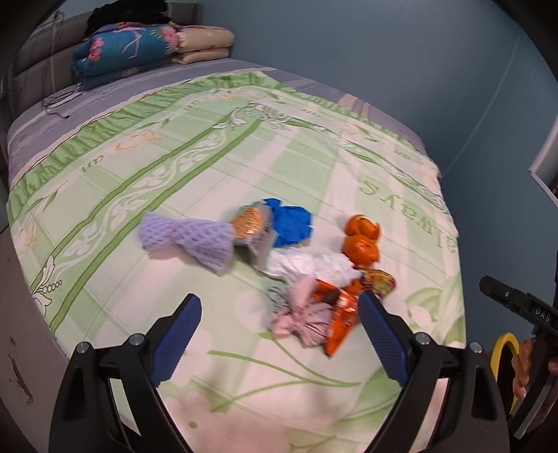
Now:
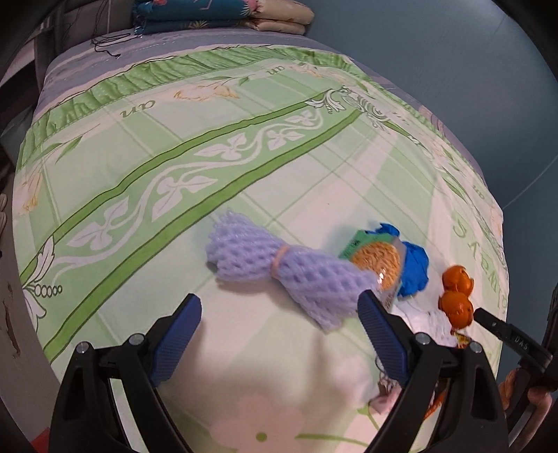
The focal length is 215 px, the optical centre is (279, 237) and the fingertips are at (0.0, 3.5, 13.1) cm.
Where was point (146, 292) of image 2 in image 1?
[110, 269]
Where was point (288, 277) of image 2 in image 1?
[183, 239]
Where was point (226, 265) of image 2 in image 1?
[147, 240]
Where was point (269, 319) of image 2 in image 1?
[178, 272]
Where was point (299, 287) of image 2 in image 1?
[191, 245]
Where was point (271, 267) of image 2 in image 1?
[170, 235]
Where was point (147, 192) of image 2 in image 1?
[106, 216]
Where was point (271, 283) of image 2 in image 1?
[179, 250]
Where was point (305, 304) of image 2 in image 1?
[197, 255]
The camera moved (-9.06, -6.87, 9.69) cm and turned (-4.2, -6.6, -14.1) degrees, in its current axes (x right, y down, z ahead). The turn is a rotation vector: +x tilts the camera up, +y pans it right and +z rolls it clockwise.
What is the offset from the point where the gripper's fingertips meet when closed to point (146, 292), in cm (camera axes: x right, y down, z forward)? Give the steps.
In image 1: (110, 269)
Lens distortion: too large to triangulate
Depth by eye ≈ 13.8 cm
Right of the camera ≈ -10.1 cm
Down from the camera ≈ 4.3 cm
Offset = (right, down, depth) − fingertips = (-10.1, 4.3, 13.8) − (0.0, 3.5, 13.1) = (-10.1, 0.8, 0.7) cm
Between the fingers? no
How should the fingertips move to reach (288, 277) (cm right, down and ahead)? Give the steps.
In image 1: (183, 239)
Lens distortion: too large to triangulate
Depth by eye ≈ 14.1 cm
Right of the camera = (x − centre x) × depth ÷ focal length = (288 − 279) × 14.1 ÷ 215 = 0.6 cm
Down from the camera = (y − centre y) × depth ÷ focal length = (277 − 237) × 14.1 ÷ 215 = 2.6 cm
Offset = (right, down, depth) − fingertips = (0.6, 2.6, 14.1) − (0.0, 3.5, 13.1) = (0.6, -0.9, 1.0) cm
Between the fingers? maybe
